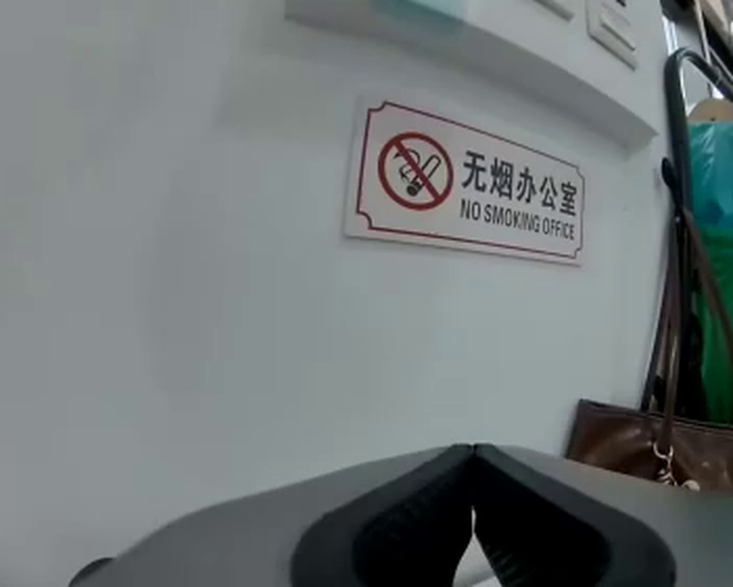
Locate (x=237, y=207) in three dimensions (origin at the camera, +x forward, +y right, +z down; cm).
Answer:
(22.3, -9.2, -5.9)

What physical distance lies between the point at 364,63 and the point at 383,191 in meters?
0.110

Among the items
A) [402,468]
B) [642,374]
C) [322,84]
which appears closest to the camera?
[402,468]

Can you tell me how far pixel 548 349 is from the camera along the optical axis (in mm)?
282

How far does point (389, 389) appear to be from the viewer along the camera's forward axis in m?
0.251

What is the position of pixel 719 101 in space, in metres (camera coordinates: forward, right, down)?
(0.257, 0.552, -0.338)

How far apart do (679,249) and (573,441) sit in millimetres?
281

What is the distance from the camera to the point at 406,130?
0.240 m

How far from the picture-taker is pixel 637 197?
0.907 ft

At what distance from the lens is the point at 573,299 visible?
0.286 metres

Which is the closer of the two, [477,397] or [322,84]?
[322,84]

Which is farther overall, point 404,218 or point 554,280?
point 554,280

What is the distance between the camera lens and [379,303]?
24.6cm

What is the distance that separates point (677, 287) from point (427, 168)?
1.130ft

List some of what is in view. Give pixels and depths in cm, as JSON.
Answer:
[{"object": "no-smoking sign", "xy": [470, 184], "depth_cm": 25.4}]

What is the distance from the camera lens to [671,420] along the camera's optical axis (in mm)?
227

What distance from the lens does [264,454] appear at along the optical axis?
0.235 metres

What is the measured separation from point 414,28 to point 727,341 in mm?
476
